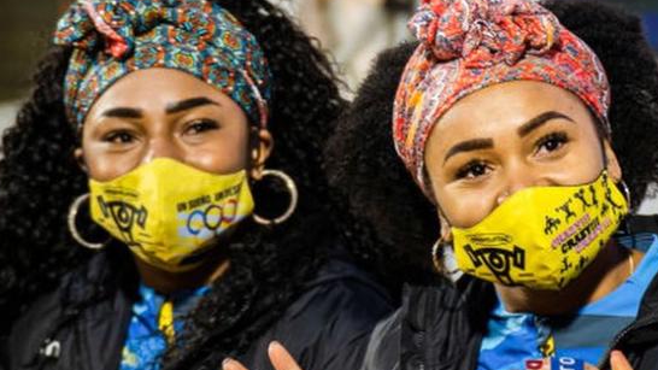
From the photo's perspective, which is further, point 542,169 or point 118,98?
point 118,98

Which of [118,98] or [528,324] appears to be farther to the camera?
[118,98]

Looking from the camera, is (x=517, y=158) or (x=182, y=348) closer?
(x=517, y=158)

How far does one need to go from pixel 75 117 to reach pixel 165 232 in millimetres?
446

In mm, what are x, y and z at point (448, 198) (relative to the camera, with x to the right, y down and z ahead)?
(213, 24, 3453)

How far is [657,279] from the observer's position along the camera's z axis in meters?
3.40

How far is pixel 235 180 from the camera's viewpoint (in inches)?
162

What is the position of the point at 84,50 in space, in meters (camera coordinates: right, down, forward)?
(-0.53, -0.30, 4.28)

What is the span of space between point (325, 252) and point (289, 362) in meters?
0.77

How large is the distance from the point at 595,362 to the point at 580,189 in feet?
0.98

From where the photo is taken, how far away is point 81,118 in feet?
14.0

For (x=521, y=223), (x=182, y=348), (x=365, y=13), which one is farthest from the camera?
(x=365, y=13)

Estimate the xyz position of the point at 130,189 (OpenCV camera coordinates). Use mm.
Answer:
(-412, 10, 4062)

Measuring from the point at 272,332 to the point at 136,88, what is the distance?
0.59 meters

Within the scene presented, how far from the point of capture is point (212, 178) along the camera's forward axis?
4064 mm

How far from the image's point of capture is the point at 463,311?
357cm

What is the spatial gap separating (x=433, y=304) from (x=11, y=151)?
4.77 ft

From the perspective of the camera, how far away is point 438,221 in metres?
3.91

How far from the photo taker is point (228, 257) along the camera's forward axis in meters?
4.21

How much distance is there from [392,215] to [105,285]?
0.79m

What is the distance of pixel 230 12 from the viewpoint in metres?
4.40

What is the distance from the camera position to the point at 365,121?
13.0ft

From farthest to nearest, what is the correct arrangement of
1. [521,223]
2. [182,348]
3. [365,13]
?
[365,13] > [182,348] > [521,223]
